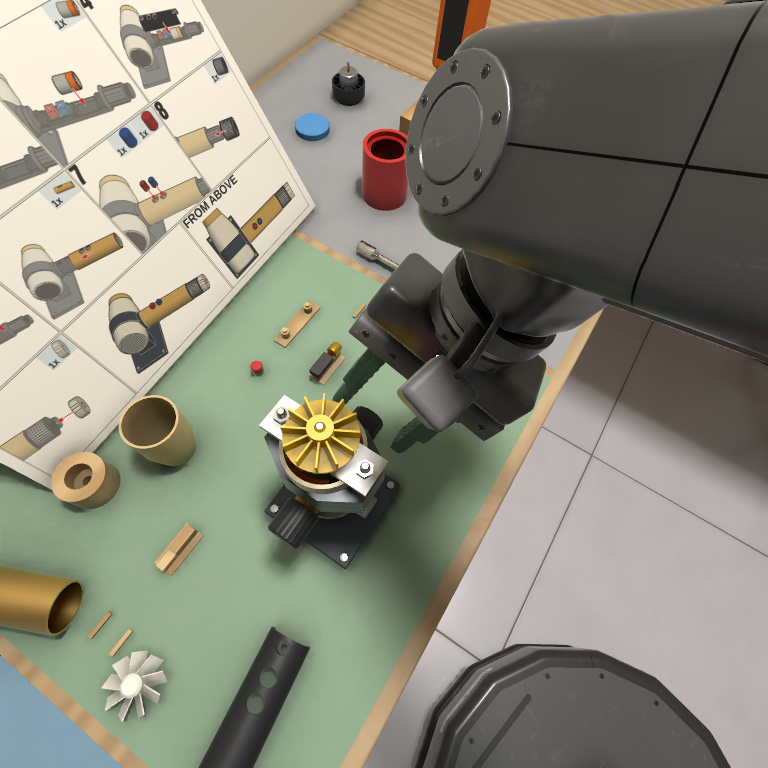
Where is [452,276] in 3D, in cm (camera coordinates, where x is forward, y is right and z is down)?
(24.2, 3.5, -5.5)

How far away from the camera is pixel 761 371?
4.771 feet

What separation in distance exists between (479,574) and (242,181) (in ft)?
3.322

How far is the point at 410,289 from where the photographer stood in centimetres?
26.4

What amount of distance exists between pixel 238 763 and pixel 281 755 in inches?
1.36

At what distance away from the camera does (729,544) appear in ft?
3.992

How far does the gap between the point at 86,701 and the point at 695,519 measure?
1.368 meters

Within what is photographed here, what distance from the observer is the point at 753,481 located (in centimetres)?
129.5

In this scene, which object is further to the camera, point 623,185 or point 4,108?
point 4,108

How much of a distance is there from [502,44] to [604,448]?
4.426ft

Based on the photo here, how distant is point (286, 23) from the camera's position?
71.2 cm

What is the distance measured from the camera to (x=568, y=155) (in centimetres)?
11.5

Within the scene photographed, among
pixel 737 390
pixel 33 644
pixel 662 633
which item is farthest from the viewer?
pixel 737 390

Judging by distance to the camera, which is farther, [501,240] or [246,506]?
[246,506]

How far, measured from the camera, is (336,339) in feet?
1.702

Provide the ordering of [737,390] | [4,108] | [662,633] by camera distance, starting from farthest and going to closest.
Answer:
1. [737,390]
2. [662,633]
3. [4,108]

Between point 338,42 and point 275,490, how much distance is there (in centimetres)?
73.0

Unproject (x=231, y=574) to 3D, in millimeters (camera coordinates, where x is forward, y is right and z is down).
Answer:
(409, -132, 164)

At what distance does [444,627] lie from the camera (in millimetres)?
1099

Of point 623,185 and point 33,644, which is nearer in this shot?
point 623,185

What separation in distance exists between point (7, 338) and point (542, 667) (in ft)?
3.061

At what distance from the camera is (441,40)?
0.518 metres

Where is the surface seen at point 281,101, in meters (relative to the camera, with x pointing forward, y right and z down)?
(0.693, -0.150, -0.413)
